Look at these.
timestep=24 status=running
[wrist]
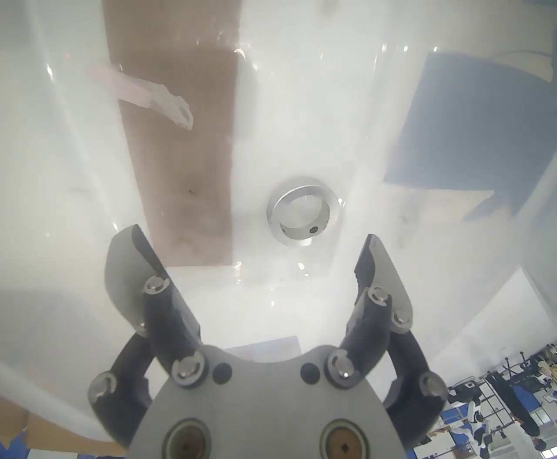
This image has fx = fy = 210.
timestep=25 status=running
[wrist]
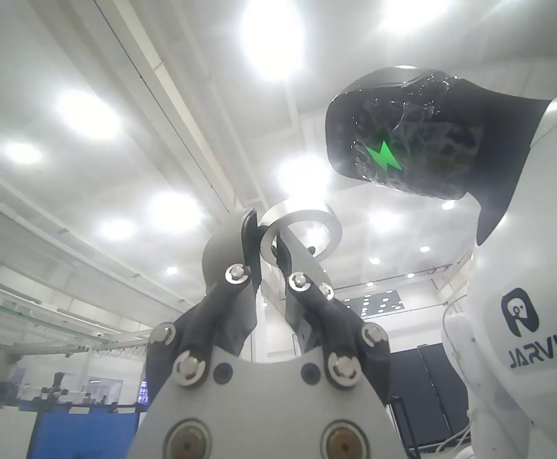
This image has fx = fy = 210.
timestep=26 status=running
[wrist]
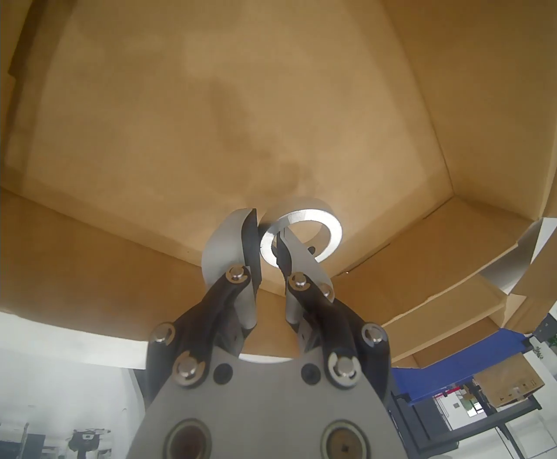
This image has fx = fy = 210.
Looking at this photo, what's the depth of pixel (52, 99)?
8.7 centimeters.
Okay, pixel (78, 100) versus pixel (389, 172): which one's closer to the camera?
Pixel (78, 100).
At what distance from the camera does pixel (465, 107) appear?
11.1 centimeters.
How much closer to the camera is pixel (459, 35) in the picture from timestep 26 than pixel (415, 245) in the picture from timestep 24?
11.8 centimeters.
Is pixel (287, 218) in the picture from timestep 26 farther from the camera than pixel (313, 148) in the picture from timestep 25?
No.
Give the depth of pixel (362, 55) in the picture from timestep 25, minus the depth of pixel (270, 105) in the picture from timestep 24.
293.9 centimeters.
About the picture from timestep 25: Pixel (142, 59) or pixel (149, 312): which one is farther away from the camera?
Pixel (149, 312).
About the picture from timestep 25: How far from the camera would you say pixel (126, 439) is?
239.1 centimeters.
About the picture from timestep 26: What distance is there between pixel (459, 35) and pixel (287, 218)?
11.8 centimeters.
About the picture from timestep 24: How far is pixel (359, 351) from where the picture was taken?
6.6 centimeters.
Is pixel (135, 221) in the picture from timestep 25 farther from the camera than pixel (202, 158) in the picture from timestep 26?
Yes.
